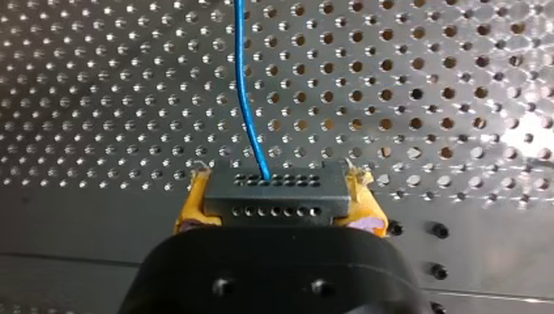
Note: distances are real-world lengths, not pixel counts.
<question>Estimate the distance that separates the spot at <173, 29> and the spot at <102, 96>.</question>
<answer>8.6 centimeters</answer>
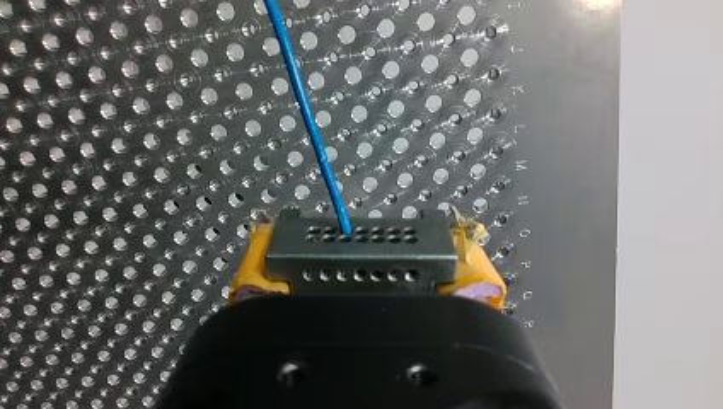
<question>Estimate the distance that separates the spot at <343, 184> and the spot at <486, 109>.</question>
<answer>9.6 centimeters</answer>
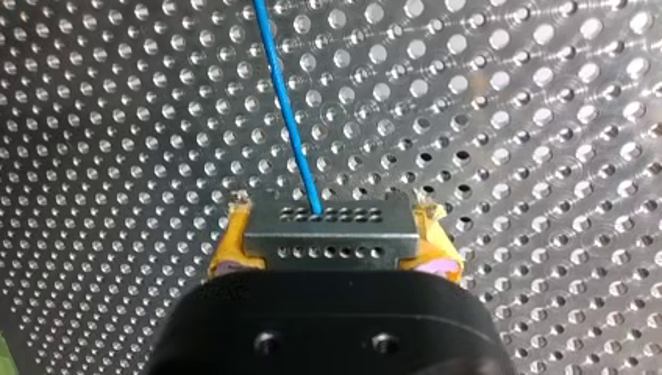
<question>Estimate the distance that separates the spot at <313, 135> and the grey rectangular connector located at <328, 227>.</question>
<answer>17.2 centimeters</answer>
